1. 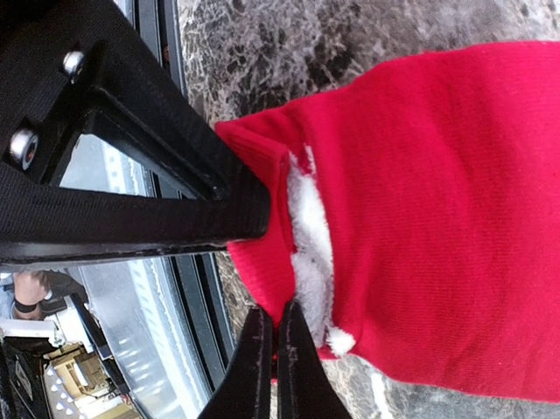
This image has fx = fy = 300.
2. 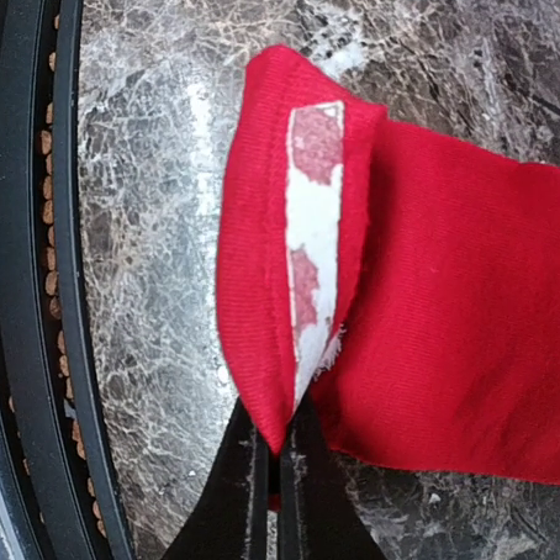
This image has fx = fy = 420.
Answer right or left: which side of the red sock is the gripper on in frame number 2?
left
